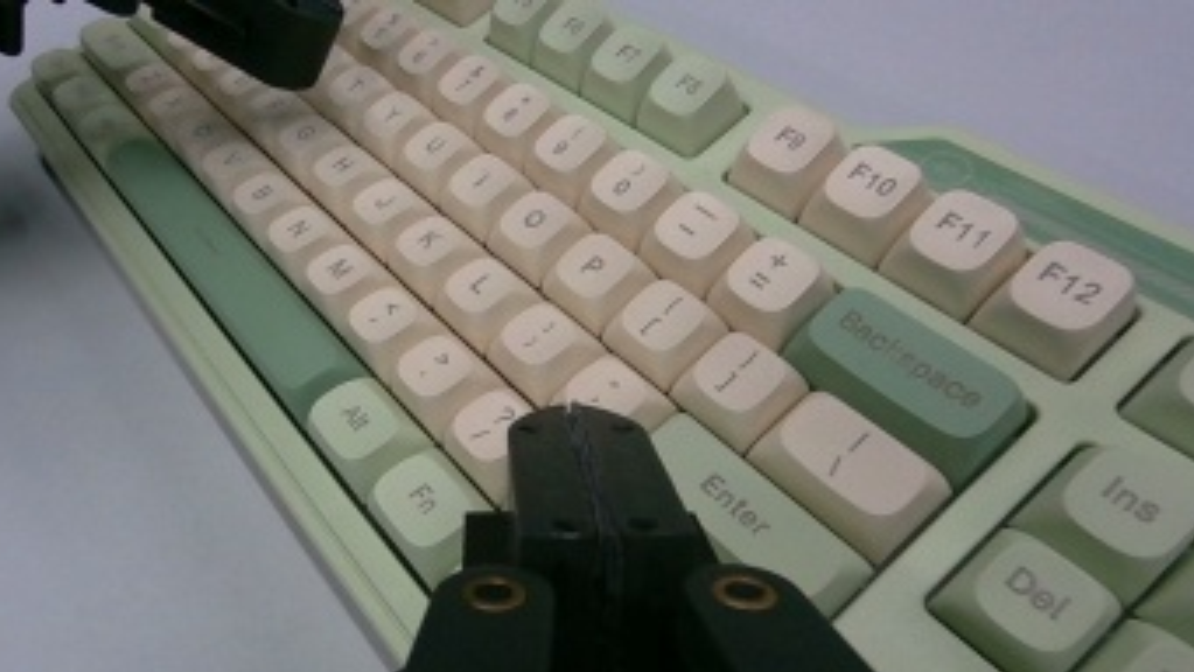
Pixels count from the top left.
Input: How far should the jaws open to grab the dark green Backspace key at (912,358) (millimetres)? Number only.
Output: 18
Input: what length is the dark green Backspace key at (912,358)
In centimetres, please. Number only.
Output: 3.6
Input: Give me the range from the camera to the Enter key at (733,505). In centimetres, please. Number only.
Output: 12.3
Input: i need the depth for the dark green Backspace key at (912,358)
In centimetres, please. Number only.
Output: 12.5
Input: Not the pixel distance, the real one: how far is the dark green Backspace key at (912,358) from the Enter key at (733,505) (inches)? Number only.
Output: 1.5
